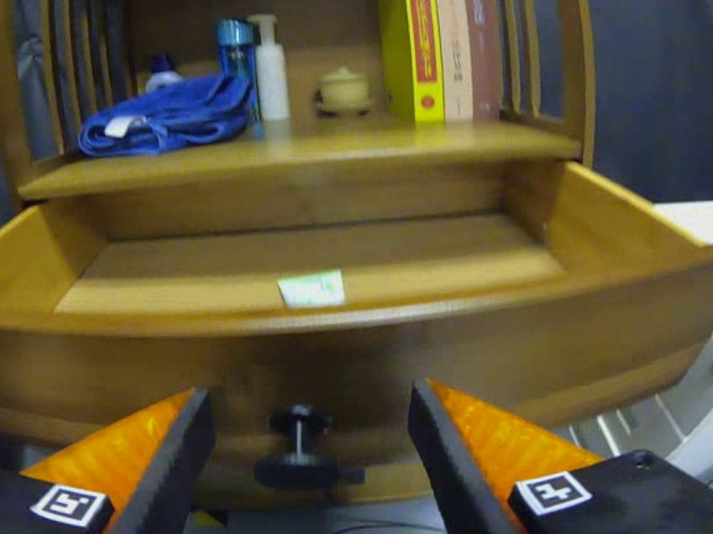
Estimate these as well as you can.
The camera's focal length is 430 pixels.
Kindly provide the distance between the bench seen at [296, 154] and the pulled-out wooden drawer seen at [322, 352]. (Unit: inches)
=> Approximately 10.3in.
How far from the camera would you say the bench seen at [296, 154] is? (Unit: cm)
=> Close to 36.8cm.
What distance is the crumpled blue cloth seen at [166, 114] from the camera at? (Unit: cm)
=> Depth: 42.3cm.
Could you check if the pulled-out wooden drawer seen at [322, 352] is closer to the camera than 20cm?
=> Yep
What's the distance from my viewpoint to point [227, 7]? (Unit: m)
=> The camera is 0.573m from point [227, 7].
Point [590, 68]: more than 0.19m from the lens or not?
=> Yep
